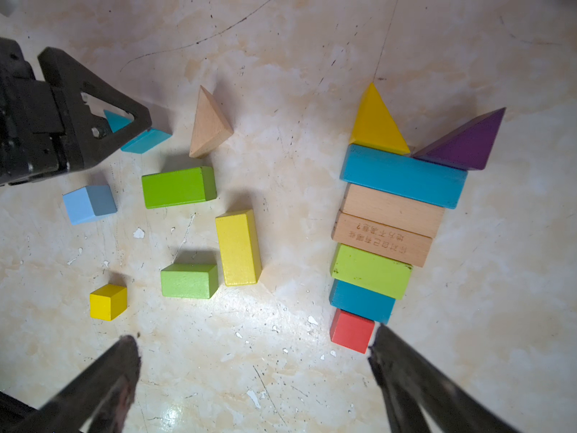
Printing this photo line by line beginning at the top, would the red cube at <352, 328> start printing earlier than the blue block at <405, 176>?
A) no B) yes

A) no

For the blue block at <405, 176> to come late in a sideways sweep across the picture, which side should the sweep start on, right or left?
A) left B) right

A) left

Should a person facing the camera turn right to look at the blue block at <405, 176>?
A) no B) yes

A) no

